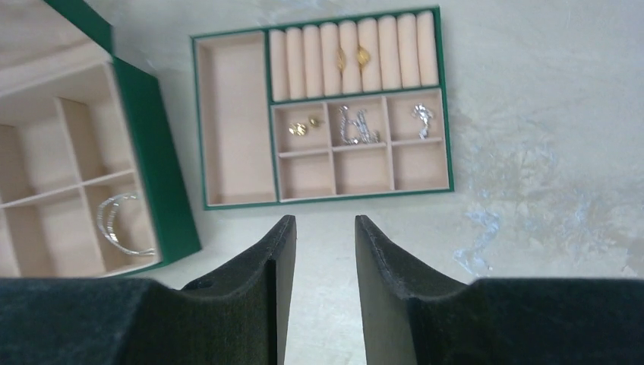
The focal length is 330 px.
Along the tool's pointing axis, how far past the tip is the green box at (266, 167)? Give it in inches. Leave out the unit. 4.8
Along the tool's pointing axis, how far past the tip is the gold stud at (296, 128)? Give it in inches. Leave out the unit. 5.8
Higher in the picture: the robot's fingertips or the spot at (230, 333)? The robot's fingertips
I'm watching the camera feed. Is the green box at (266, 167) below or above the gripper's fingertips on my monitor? Above
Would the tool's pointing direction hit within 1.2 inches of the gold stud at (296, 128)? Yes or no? No
